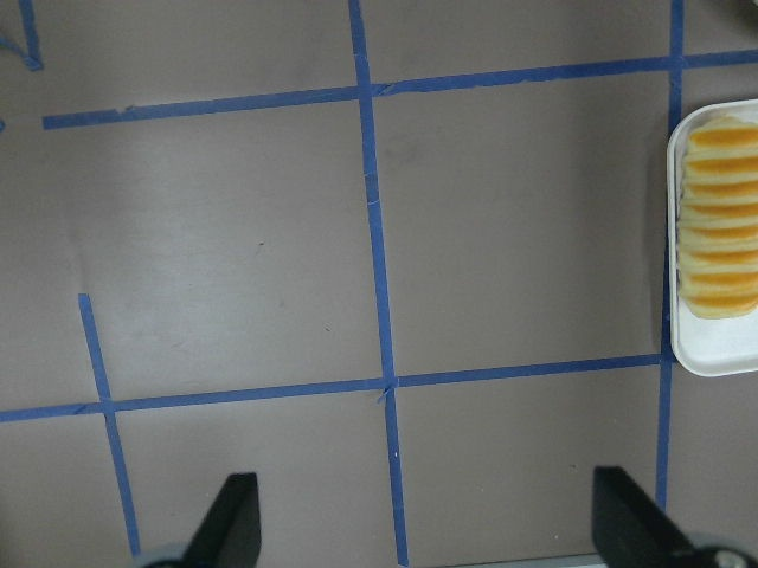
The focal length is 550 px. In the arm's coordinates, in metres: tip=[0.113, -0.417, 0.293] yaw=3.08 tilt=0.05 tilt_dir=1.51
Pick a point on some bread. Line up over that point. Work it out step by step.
Bread: at (717, 225)
Spot straight below the gripper: (396, 294)
Gap right in the picture ~ 0.237 m
Gap up in the picture ~ 0.054 m
Picture right, in the arm's axes = (cos(yaw), sin(yaw)) = (cos(3.08), sin(3.08)) = (-0.998, 0.062)
Picture up, in the arm's axes = (-sin(yaw), cos(yaw)) = (-0.062, -0.998)
Move = gap right * picture right + gap up * picture up = 0.237 * (-0.998, 0.062) + 0.054 * (-0.062, -0.998) = (-0.240, -0.039) m
Goal = tip + move = (0.113, -0.417) + (-0.240, -0.039) = (-0.127, -0.456) m
Length of the move = sqrt((-0.240)**2 + (-0.039)**2) = 0.243 m
Already lined up (within 0.02 m)? 0.243 >= 0.02, so no
